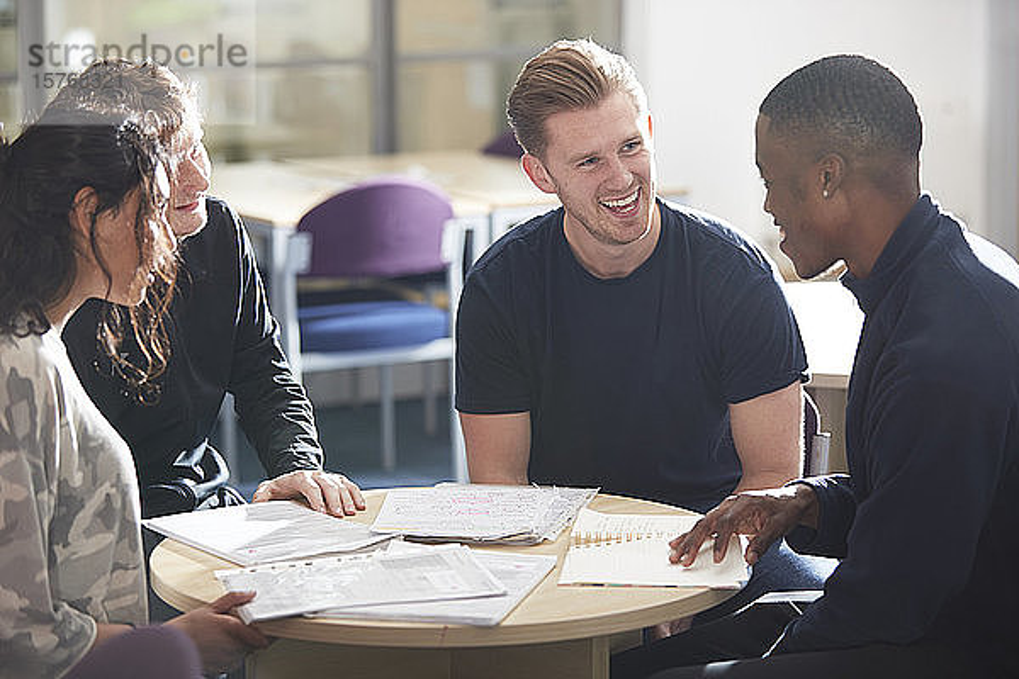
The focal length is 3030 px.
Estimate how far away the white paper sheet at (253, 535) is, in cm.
346.0
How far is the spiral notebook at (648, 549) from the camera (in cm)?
338.1
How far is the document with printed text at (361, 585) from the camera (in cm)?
327.0
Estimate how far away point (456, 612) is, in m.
3.189
